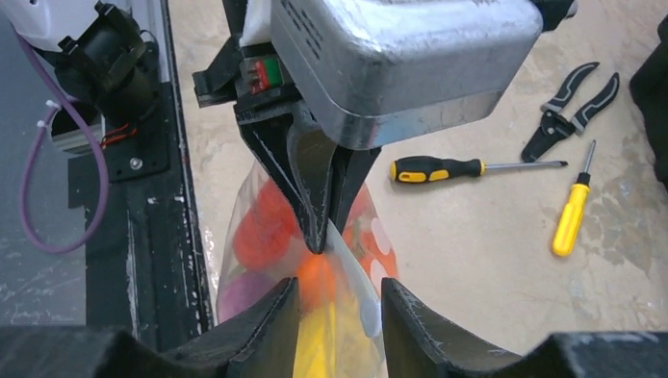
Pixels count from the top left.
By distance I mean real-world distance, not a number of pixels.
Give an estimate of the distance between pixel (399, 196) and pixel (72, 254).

About 35.8 centimeters, straight-line.

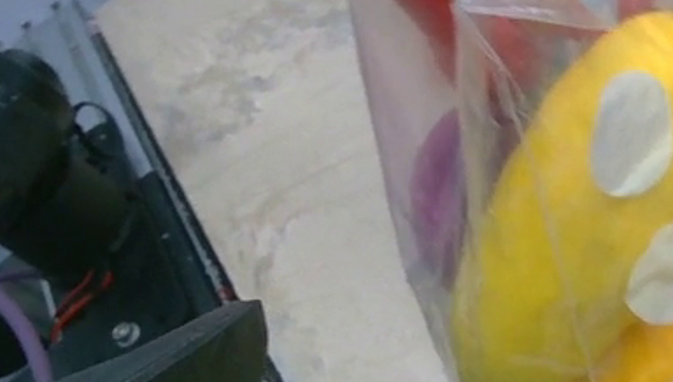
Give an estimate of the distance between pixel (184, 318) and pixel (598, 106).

About 32.6 centimeters, straight-line.

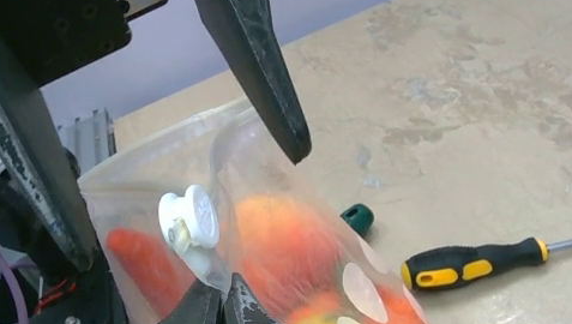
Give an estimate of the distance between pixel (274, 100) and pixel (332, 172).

About 41.3 centimeters, straight-line.

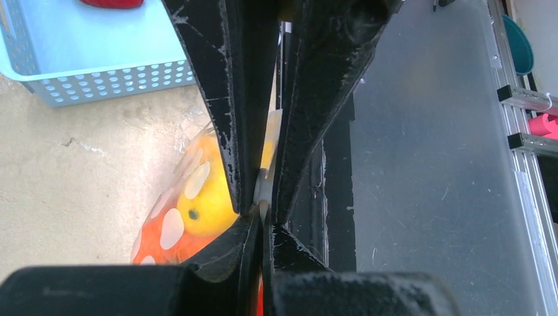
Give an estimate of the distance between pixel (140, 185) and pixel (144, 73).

About 13.2 centimeters, straight-line.

